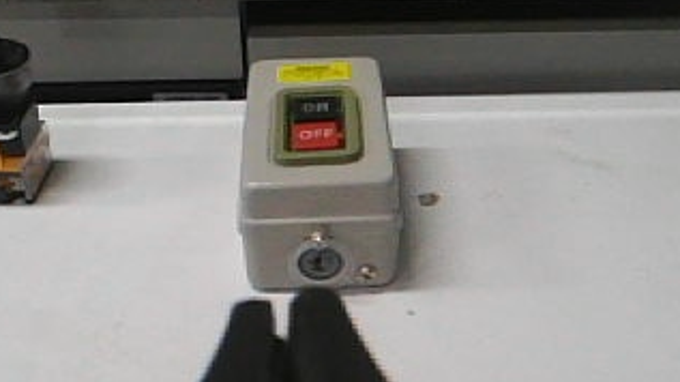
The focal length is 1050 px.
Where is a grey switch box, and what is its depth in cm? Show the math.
Location: (318, 166)
Opposite edges: (242, 175), (396, 171)
Size in pixels = √((396 − 242)² + (175 − 171)²) = 154 px
True size ≈ 5.6 cm
Depth = focal length × true size / size in pixels = 1050 × 5.6 / 154 = 38.2 cm
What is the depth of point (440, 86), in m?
0.539
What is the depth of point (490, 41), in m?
0.525
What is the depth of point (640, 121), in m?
0.502
